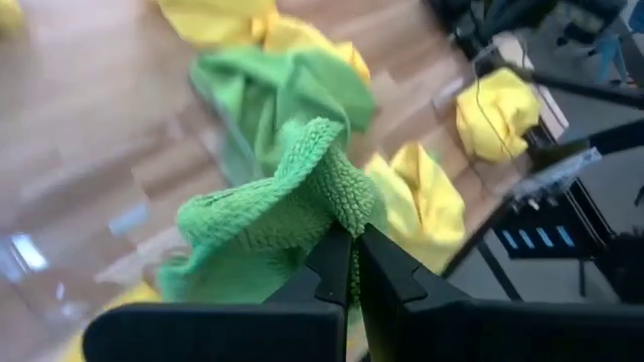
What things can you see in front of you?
I can see green cloths, yellow cloths, a wood-look surface, dark equipment with cables, and my own black gripper.
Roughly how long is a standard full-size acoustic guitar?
A standard full-size acoustic guitar is about one meter long, or around 40 inches.
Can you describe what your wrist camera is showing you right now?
My dark gripper is at the bottom of the view, holding or touching a green textured cloth. Beneath it is a shiny wood-look surface with more crumpled green and yellow cloths scattered around. On the right, beyond the edge of the surface, there is dark equipment with some cables.
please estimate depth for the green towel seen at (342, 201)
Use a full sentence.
The depth of the green towel seen at (342, 201) is 9.8 cm.
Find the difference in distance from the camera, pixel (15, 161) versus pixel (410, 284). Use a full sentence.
With pixel (410, 284) set to zero depth, pixel (15, 161) sits at 27.2 cm.
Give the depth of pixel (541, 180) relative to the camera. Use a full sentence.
The distance between the lens and pixel (541, 180) is 59.6 cm.
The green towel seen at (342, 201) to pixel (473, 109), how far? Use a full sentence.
The distance from the green towel seen at (342, 201) to pixel (473, 109) is 53.8 cm.
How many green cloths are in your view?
I can see two green cloths.
